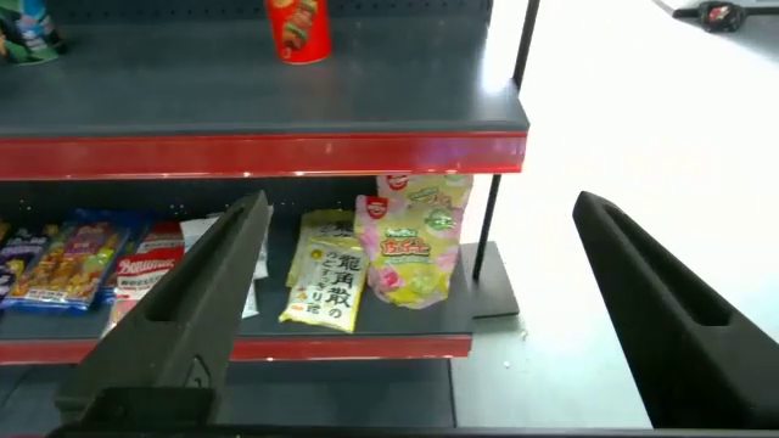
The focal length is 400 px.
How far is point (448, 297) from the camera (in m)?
0.744
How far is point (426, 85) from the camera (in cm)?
43.6
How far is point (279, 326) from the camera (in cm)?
70.4
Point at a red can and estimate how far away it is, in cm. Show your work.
Position in the image: (307, 52)
Edges: (272, 33), (328, 28)
Span in pixels = √((328 − 272)² + (33 − 28)²) = 56 px
True span ≈ 6.5 cm
Distance from the camera = focal length × true span / span in pixels = 400 × 6.5 / 56 = 46.4 cm
